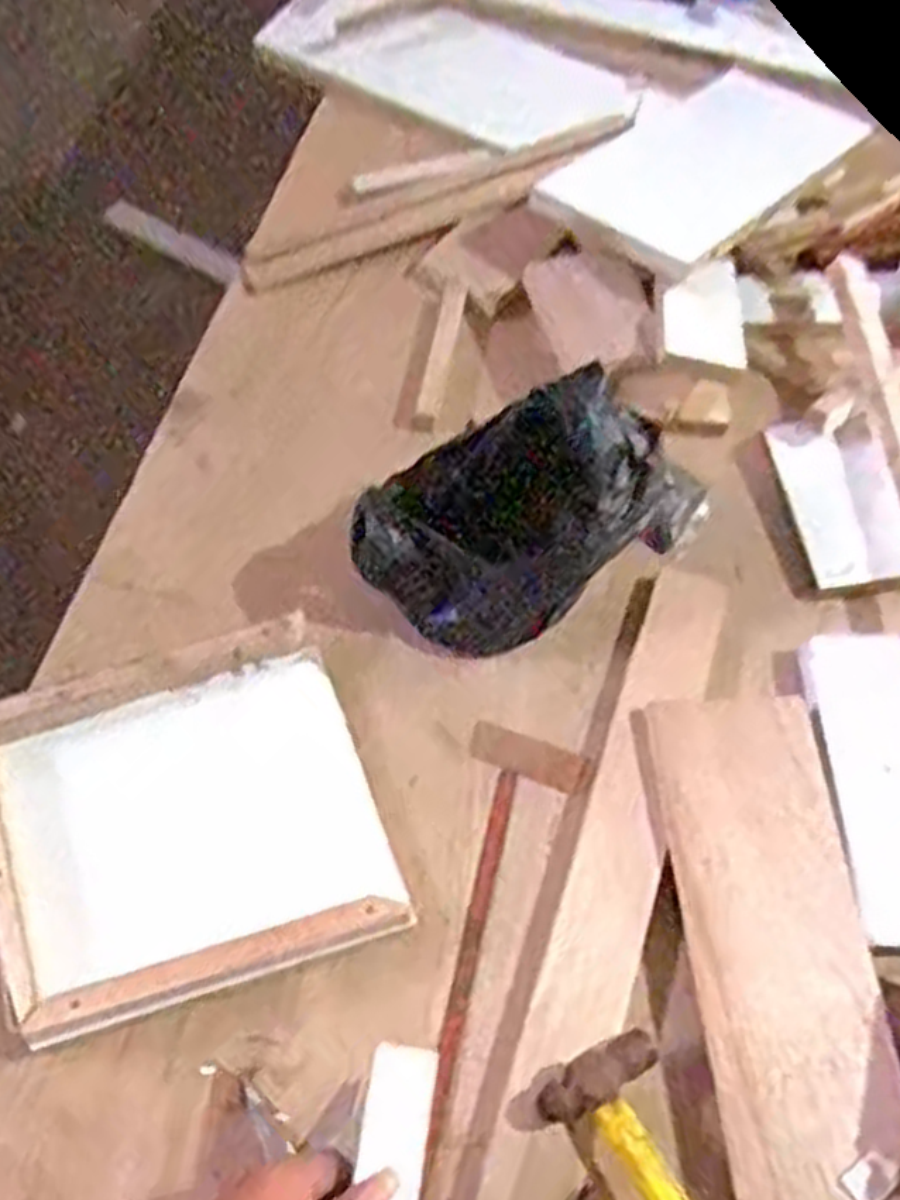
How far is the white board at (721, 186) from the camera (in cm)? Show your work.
Opposite edges: (533, 204), (868, 128)
Actual span ≈ 29.4 cm
Span in pixels = √((868 − 533)² + (204 − 128)²) = 344 px
Focal length ≈ 1110 px
Distance = focal length × actual span / span in pixels = 1110 × 29.4 / 344 = 94.9 cm
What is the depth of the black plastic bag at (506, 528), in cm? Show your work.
Opposite edges: (387, 598), (657, 423)
Actual span ≈ 21.6 cm
Span in pixels = √((657 − 387)² + (598 − 423)²) = 322 px
Distance = focal length × actual span / span in pixels = 1110 × 21.6 / 322 = 74.5 cm
